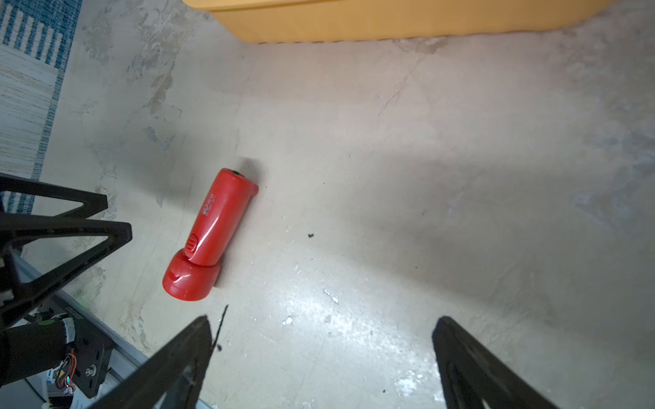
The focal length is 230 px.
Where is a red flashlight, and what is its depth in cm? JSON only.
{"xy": [194, 267], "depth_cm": 21.6}
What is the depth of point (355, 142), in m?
0.207
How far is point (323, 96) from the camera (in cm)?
22.5
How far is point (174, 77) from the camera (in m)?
0.319
